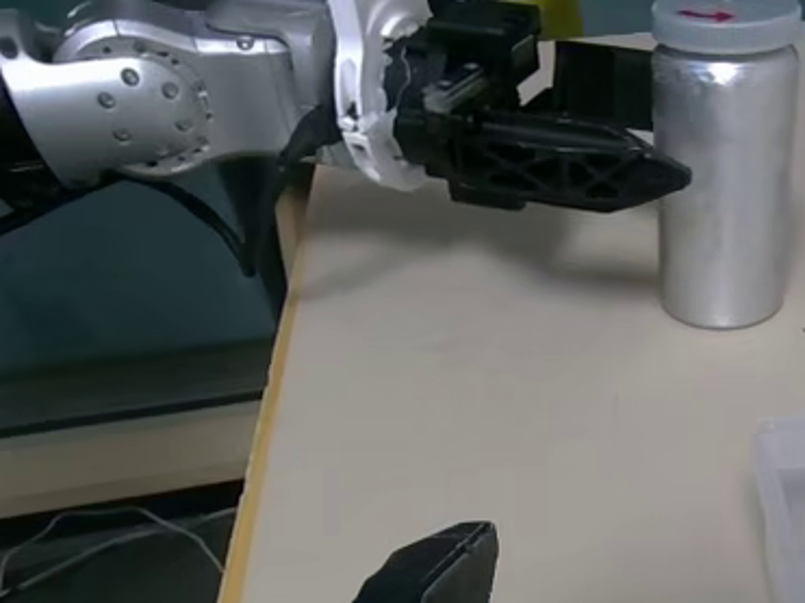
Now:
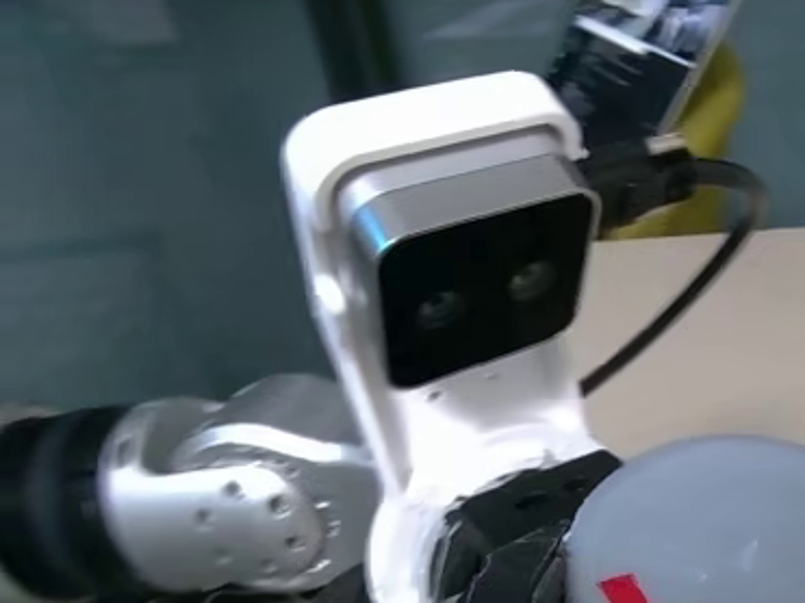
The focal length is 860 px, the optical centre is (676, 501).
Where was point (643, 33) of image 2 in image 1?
out of view
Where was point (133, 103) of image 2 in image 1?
out of view
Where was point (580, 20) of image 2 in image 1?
out of view
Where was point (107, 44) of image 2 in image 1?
out of view
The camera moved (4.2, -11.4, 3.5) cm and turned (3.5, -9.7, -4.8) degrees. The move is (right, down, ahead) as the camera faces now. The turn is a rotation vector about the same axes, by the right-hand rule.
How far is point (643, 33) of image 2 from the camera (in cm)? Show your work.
Match in image 1: out of view, so can't triangulate
Estimated depth: about 53.2 cm
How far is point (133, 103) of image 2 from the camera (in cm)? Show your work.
Match in image 1: out of view, so can't triangulate
Estimated depth: about 85.6 cm
